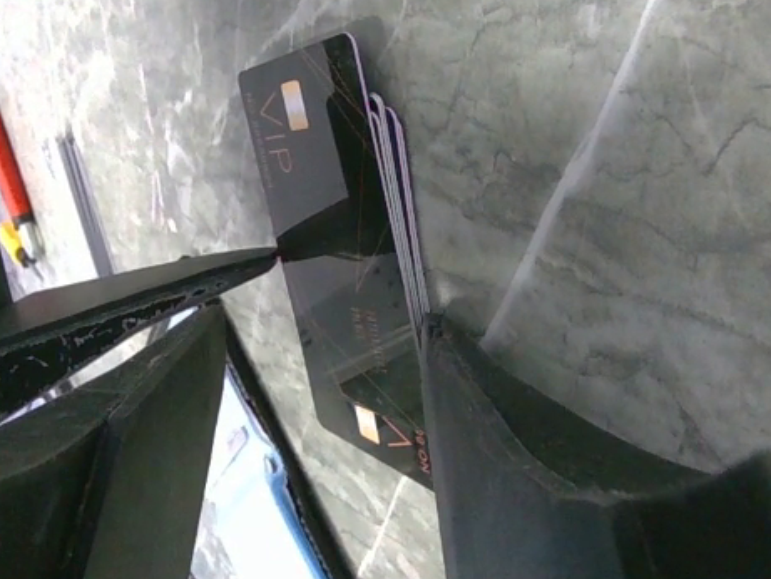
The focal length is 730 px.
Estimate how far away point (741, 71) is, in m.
0.09
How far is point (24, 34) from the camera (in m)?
0.41
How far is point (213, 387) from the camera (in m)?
0.13
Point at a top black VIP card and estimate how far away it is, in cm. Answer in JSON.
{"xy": [303, 92], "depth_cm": 16.7}
